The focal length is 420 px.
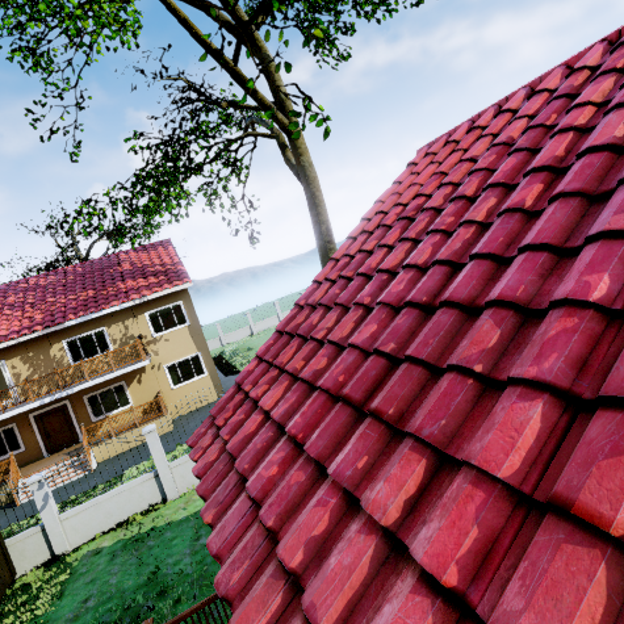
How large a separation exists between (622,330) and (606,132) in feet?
6.08

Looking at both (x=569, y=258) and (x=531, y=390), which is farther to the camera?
(x=569, y=258)

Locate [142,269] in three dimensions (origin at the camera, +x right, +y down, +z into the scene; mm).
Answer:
(-9810, -2536, 24577)

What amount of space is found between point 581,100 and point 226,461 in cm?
491

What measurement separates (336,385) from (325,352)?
2.27 ft

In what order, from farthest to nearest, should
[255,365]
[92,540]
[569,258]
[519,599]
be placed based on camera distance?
[92,540], [255,365], [569,258], [519,599]

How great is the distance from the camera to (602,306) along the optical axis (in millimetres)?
2073

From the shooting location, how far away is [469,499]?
6.34 ft

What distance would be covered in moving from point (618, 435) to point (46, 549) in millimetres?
15477

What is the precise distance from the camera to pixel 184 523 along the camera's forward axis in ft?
39.4

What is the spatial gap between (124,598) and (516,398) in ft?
35.7

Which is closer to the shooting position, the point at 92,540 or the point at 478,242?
the point at 478,242

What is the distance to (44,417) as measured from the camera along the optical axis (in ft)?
70.8

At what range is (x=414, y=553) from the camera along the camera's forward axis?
1963 mm

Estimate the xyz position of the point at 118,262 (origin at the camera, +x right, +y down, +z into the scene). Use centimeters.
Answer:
(-1173, -314, 2578)

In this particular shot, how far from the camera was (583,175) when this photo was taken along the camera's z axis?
2.83 meters

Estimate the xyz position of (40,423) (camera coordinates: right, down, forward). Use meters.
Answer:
(-13.25, 5.34, 21.49)

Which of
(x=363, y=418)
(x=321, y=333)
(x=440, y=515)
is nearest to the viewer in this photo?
(x=440, y=515)

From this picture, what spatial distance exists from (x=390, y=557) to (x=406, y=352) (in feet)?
4.42

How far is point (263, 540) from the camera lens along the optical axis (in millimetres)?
3093

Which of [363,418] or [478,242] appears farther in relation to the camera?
[478,242]

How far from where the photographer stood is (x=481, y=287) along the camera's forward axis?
3047 mm

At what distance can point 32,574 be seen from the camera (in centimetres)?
1210
